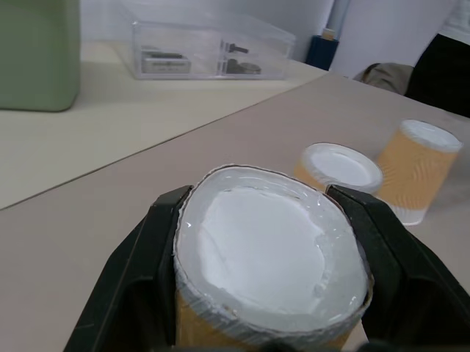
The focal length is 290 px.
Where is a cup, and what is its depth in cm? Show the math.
Location: (416, 160)
Edge pixels: (382, 153), (440, 186)
Span in the image = sqrt((440 - 382)**2 + (186 - 153)**2) = 67 px
True span ~ 5.6 cm
Distance from the camera = focal length * true span / span in the image = 290 * 5.6 / 67 = 24.2 cm
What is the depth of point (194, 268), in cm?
6.1
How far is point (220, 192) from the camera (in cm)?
8.1
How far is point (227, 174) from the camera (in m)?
0.085
